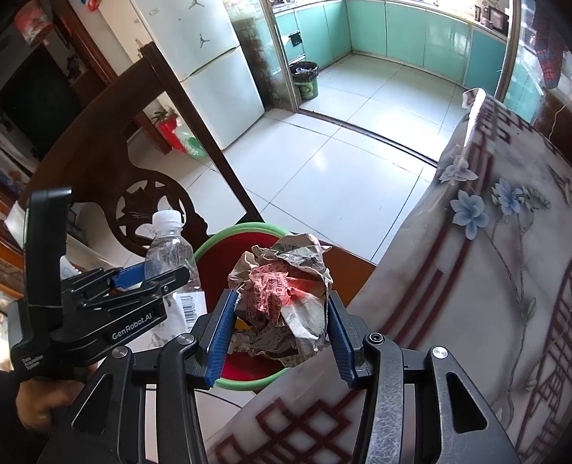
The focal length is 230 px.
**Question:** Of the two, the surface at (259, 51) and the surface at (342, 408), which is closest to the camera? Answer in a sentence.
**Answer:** That's the surface at (342, 408).

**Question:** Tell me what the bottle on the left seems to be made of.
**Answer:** It seems to be made of clear plastic.

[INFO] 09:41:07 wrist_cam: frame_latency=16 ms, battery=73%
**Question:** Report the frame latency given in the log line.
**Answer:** 16 ms

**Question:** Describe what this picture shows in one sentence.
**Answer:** A gripper holds a crumpled silvery wrapper over a red and green bin beside a table with a floral covering, with a tiled floor and a kitchen area beyond.

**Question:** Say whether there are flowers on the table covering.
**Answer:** Yes, bluish ones.

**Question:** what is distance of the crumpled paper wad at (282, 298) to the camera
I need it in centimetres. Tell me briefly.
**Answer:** Close to 10 cm.

